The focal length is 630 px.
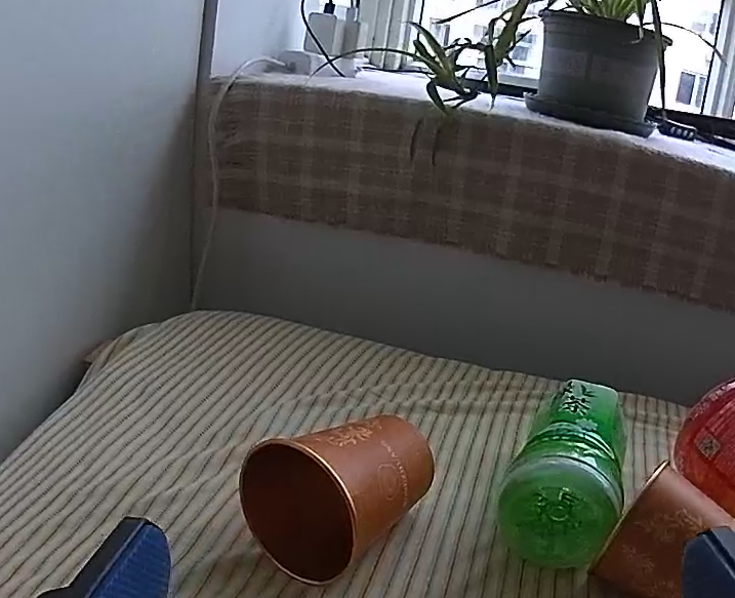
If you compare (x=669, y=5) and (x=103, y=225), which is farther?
(x=669, y=5)

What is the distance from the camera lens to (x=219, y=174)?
0.62 meters

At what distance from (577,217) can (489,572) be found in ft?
1.15

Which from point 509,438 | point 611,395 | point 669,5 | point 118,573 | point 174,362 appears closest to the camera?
point 118,573

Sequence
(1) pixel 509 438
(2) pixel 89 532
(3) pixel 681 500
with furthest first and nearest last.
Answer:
(1) pixel 509 438, (2) pixel 89 532, (3) pixel 681 500

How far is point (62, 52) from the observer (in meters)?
0.40

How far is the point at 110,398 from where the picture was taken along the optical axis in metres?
0.40

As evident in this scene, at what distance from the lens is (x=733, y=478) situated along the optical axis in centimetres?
30.8

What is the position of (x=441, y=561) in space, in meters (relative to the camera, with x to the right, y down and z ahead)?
(0.036, 0.132, 0.299)

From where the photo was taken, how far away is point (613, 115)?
0.60 metres

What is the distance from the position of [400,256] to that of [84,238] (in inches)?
11.35

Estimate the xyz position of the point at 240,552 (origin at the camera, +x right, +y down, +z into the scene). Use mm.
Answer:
(-64, 122, 288)

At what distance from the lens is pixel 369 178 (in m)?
0.58

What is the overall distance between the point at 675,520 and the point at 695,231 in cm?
34.7

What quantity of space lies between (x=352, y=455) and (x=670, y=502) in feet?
0.49

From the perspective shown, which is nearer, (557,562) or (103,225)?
(557,562)

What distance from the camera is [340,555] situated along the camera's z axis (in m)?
0.29

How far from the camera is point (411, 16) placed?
1203 mm

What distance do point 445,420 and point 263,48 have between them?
479mm

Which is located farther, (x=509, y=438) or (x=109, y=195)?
(x=109, y=195)

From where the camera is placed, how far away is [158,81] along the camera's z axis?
1.738 ft

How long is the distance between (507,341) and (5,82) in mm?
486

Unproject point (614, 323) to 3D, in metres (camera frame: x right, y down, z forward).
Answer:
(0.232, 0.021, 0.564)
